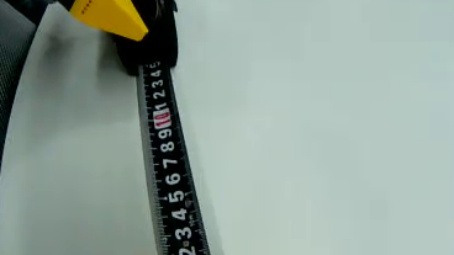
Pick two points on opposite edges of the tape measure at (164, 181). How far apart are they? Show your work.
Actual size ~ 2.4 cm
Opposite edges: (148, 185), (192, 176)
Size in the image = sqrt((192 - 148)**2 + (185 - 176)**2) = 45 px
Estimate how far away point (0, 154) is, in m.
0.19
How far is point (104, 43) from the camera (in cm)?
21.4
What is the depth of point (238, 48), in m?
0.20
